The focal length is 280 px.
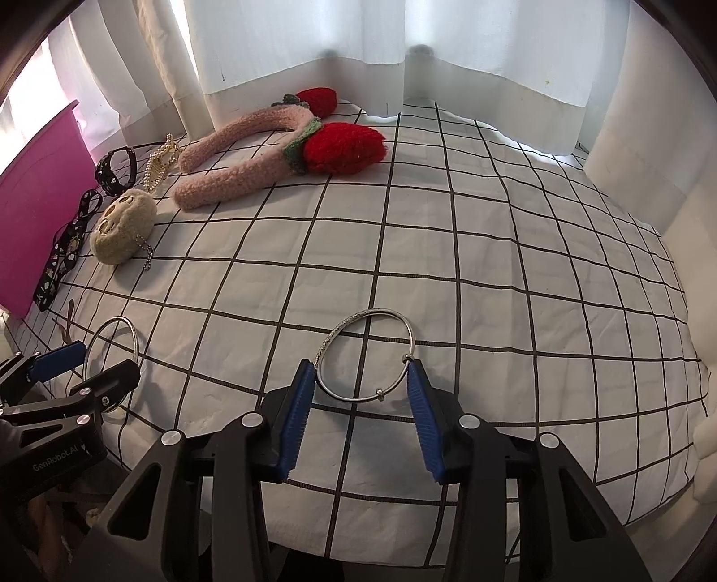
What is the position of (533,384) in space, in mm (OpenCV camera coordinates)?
(90, 41, 118)

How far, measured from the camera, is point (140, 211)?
6.70 inches

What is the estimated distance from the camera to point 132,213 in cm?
16.3

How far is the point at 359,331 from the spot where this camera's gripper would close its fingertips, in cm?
2.6

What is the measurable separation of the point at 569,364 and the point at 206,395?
20.3cm

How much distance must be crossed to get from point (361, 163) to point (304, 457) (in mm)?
196

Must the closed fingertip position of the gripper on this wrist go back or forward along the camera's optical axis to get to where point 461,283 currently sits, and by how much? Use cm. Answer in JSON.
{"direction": "forward", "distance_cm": 2.0}

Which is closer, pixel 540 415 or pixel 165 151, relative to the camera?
pixel 540 415

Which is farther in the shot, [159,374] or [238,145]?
[238,145]

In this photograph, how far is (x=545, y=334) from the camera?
5.15 inches

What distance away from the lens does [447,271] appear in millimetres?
154

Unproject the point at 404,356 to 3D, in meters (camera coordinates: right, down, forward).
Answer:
(0.022, 0.025, 0.131)

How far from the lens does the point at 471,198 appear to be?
0.185 metres

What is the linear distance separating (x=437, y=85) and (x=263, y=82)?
208 millimetres

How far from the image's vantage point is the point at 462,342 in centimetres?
13.3

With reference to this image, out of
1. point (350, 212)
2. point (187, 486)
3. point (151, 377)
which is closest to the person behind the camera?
point (187, 486)

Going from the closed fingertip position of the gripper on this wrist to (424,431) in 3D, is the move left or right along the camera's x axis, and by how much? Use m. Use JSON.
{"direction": "right", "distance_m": 0.021}

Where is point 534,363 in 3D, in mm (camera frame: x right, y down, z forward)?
(93, 32, 124)

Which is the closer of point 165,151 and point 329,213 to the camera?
point 329,213

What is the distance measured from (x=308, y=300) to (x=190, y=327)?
0.258 feet

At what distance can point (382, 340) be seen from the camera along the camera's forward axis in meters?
0.137

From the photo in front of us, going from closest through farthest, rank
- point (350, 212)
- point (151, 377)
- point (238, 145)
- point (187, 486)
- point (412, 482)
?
point (187, 486)
point (412, 482)
point (151, 377)
point (350, 212)
point (238, 145)

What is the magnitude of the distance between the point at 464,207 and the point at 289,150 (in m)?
0.141

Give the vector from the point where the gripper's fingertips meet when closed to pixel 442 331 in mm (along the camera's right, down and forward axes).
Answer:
(42, -23, 8)

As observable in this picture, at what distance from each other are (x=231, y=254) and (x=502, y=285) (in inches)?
6.91

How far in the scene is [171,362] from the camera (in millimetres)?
136

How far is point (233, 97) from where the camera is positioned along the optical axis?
224mm
